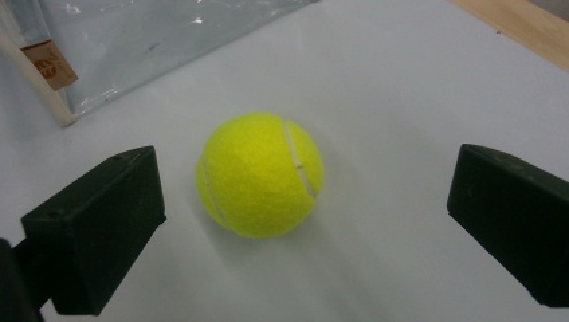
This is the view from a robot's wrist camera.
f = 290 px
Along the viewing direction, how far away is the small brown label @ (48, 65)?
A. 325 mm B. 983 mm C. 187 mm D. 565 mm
C
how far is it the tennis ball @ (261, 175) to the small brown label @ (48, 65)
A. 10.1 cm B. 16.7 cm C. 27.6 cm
B
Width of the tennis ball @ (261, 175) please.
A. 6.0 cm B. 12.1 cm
A
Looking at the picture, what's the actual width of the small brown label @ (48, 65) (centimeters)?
1.7 cm
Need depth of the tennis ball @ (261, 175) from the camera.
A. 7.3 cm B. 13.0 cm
B
